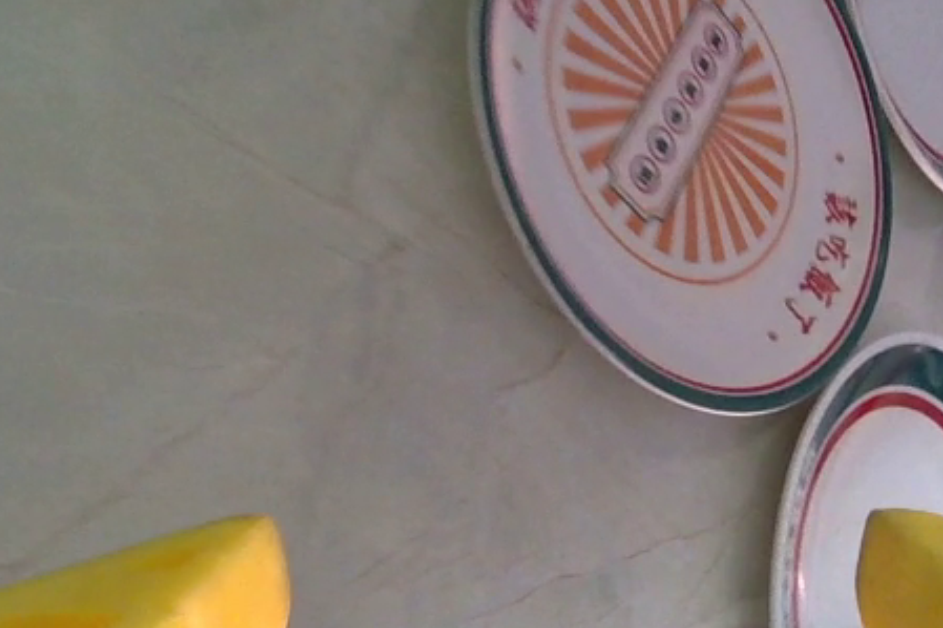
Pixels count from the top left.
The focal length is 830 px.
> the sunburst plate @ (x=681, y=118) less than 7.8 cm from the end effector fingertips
no
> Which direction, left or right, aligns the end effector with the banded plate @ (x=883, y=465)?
right
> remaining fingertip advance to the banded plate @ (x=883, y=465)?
16.2 cm
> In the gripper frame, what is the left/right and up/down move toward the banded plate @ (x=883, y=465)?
right by 11.4 cm, then down by 12.7 cm
